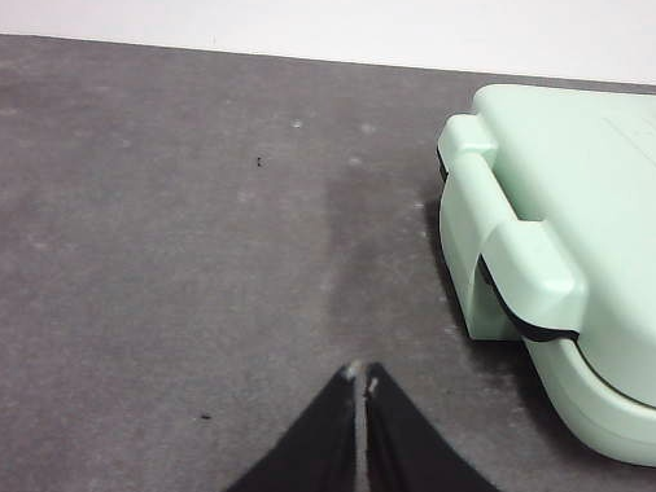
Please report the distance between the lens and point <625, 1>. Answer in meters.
Approximately 0.657 m.

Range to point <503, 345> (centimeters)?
30.3 cm or so.

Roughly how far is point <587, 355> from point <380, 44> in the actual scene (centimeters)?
54.7 cm

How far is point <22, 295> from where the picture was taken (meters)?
Maybe 0.311 m.

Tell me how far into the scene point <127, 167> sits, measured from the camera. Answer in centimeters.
43.3 cm, roughly.

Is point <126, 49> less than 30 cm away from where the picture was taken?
No

